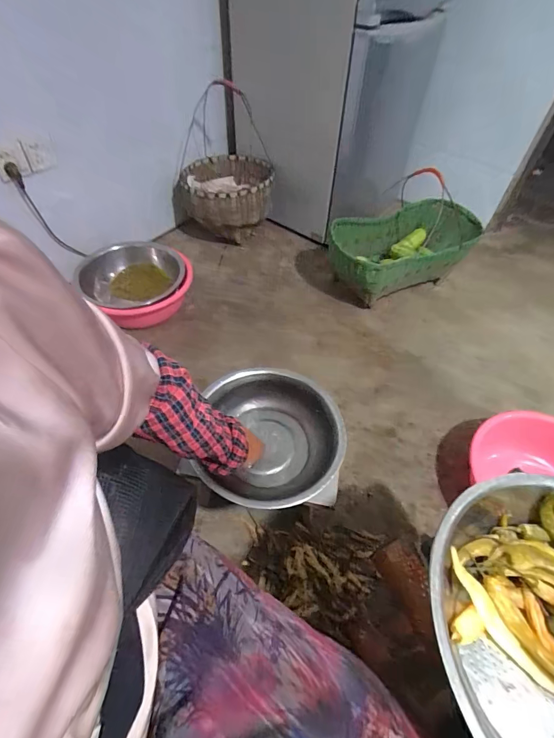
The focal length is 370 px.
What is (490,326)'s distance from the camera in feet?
4.412

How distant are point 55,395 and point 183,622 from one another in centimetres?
26.3

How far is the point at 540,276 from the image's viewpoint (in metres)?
1.570

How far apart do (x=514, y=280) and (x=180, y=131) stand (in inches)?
53.94

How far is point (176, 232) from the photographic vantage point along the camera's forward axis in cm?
156.7

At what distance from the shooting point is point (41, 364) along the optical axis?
0.212m

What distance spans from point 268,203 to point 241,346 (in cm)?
55.8

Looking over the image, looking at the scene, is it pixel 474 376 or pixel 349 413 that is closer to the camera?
pixel 349 413

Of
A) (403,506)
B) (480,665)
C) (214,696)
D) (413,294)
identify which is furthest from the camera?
(413,294)

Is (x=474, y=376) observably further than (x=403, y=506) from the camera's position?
Yes

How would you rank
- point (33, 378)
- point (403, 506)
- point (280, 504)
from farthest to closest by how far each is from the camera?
point (403, 506) > point (280, 504) > point (33, 378)

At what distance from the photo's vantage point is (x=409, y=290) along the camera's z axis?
55.41 inches

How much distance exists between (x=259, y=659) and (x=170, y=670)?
0.080m

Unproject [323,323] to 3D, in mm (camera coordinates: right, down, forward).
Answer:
(160, -154, 1277)

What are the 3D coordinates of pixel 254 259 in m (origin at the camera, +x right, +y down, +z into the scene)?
(-0.088, -0.434, 1.475)

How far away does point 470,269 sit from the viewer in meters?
1.520

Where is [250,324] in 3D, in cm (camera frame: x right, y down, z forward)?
(-9.0, -15.0, 126.7)

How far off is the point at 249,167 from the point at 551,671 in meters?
1.603

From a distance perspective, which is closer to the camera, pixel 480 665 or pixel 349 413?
pixel 480 665

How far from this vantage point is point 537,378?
1181 millimetres

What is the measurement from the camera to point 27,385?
0.201 m

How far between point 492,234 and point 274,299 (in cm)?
121.0

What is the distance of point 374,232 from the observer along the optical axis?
1.481m
